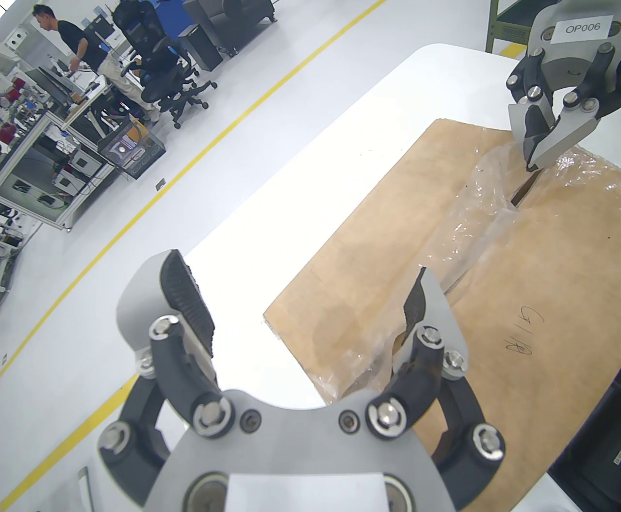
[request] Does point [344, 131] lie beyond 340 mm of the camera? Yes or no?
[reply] yes
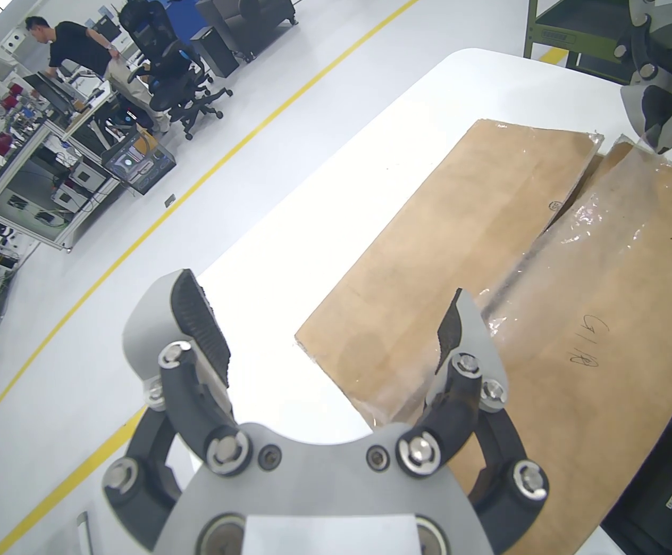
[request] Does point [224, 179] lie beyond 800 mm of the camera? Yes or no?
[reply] yes
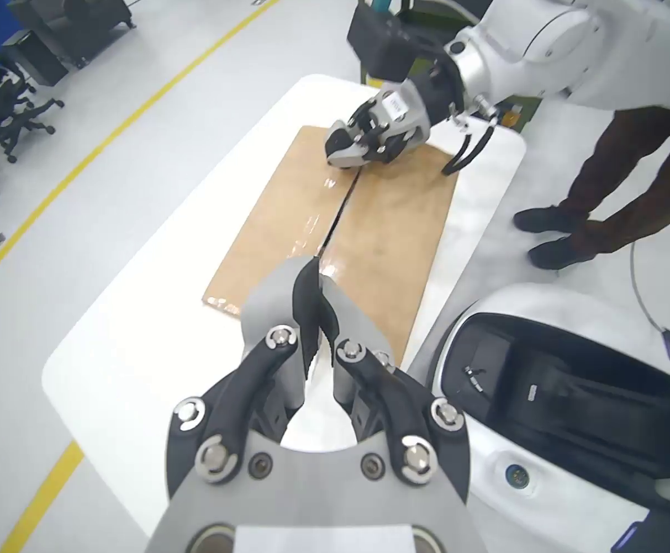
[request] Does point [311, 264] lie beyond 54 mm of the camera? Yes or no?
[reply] yes
